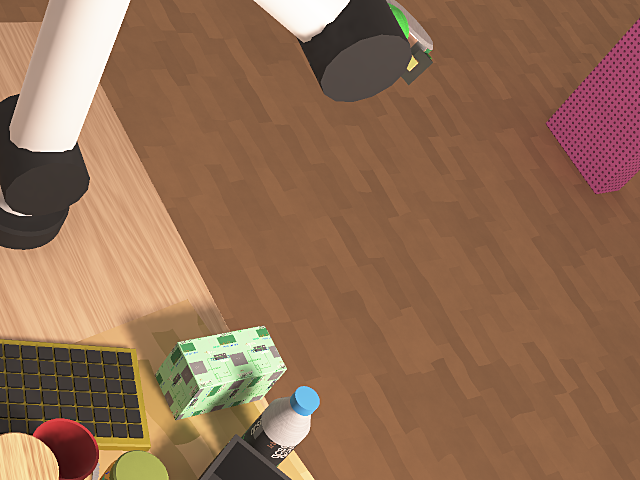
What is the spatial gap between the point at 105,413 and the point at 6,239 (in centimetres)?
24.7

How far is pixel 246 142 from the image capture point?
3.062 m

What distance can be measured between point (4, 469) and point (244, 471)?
316 mm

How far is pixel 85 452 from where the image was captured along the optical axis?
1242mm

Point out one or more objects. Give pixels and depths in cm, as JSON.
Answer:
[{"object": "box", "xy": [219, 371], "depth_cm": 136.9}]

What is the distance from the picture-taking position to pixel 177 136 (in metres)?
2.954

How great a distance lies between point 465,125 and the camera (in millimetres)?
3577

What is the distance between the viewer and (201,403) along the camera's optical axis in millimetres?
1383

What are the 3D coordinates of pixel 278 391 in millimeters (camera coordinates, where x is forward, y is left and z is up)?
(2612, 91, -331)

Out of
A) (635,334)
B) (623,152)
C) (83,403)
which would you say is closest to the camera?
(83,403)

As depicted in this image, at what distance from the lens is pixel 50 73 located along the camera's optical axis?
1.254 m

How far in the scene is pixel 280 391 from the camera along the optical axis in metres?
2.614

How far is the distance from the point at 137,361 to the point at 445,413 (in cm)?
152.3

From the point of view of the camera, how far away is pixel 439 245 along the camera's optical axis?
3.177 m

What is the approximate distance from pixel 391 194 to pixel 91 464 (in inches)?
81.25

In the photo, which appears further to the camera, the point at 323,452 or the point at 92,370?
the point at 323,452

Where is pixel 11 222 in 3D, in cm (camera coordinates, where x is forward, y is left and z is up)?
(140.9, 36.4, 2.1)

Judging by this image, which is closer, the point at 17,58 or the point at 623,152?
the point at 17,58
